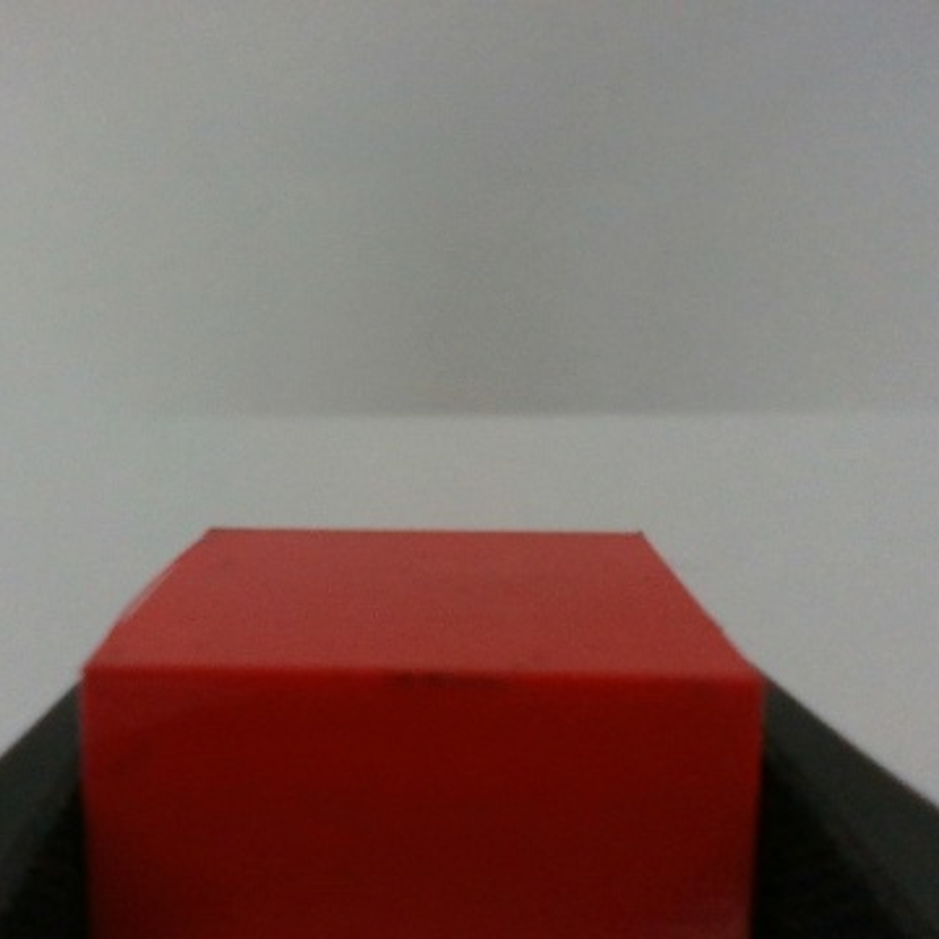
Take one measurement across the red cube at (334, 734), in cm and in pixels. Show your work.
Physical size ~ 5.8 cm
Edges: (84, 734), (760, 734)
Size in pixels = 760 - 84 = 676 px
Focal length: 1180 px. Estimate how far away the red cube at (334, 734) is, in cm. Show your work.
Distance = focal length * physical size / size in pixels = 1180 * 5.8 / 676 = 10.1 cm
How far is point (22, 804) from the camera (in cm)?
9.0
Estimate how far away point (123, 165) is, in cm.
19.6
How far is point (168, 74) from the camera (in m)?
0.195
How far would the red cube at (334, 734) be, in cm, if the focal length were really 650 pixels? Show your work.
Distance = focal length * physical size / size in pixels = 650 * 5.8 / 676 = 5.6 cm
